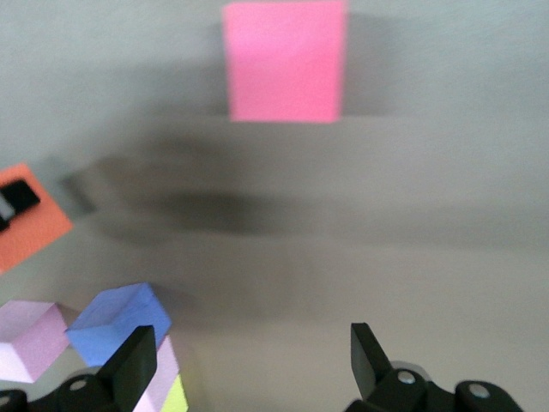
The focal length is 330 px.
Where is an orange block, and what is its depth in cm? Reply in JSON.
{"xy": [43, 223], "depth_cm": 24.7}
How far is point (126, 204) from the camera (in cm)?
30.5
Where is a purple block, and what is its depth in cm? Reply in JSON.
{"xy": [153, 398], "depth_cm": 35.0}
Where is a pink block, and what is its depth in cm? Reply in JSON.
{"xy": [285, 47], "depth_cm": 17.1}
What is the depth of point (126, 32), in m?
0.237
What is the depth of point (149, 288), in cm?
34.6
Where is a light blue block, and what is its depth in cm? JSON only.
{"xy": [121, 309], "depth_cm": 30.6}
